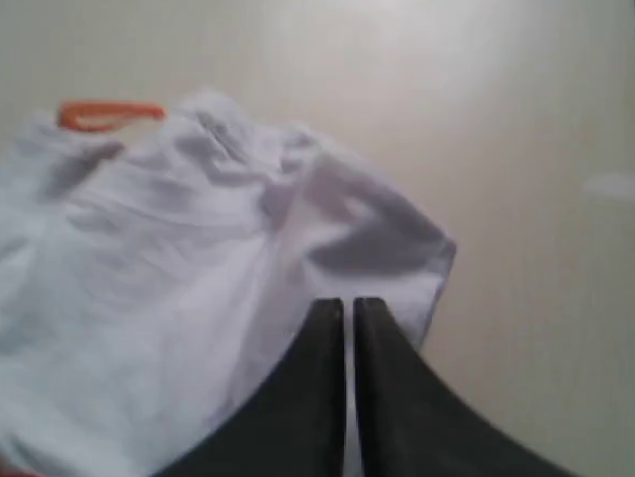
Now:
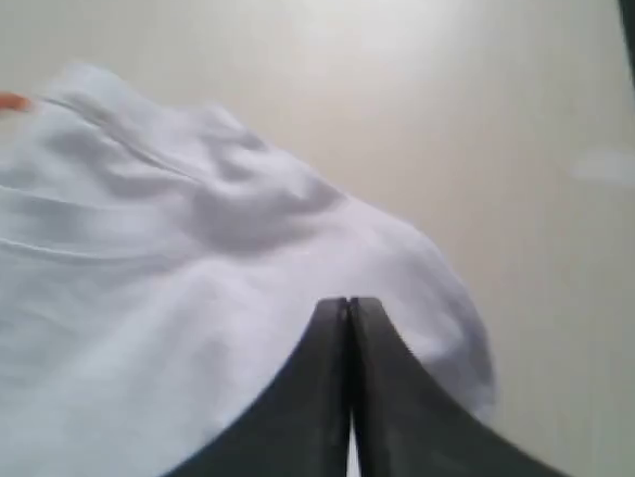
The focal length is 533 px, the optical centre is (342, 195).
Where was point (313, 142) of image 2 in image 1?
[356, 139]
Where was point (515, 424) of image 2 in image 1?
[517, 378]
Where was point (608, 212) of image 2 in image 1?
[606, 210]
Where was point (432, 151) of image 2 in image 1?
[457, 151]
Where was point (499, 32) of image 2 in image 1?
[519, 51]
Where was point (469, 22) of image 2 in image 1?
[493, 42]
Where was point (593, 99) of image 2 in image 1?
[598, 113]
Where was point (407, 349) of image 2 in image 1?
on the gripper
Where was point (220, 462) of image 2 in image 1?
on the gripper
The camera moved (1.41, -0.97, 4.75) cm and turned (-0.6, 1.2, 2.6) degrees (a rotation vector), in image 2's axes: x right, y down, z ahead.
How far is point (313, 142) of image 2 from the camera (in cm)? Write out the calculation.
Same point in image 1: (356, 139)
Lens distortion: small
With the camera's turn undone = (356, 139) rotated by (0.6, -1.2, -2.6) degrees = (342, 133)
Parallax in x = 342 - 313 = 29 px
Pixels from centre = 342 - 342 = 0 px
Depth = (focal length * move right - pixels from centre * move ahead) / parallax = (533 * 1.41 - 0 * 4.75) / 29 = (751.53 - 0) / 29 = 751.53 / 29 = 25.9 cm
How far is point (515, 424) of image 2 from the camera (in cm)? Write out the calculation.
Same point in image 1: (517, 378)
Lens distortion: small
With the camera's turn undone = (517, 378) rotated by (0.6, -1.2, -2.6) degrees = (512, 363)
Parallax in y = 363 - 424 = -61 px
Pixels from centre = 363 - 195 = 168 px
Depth = (focal length * move down - pixels from centre * move ahead) / parallax = (533 * (-0.97) - 168 * 4.75) / (-61) = (-517.01 - 798) / (-61) = -1315.01 / (-61) = 21.6 cm
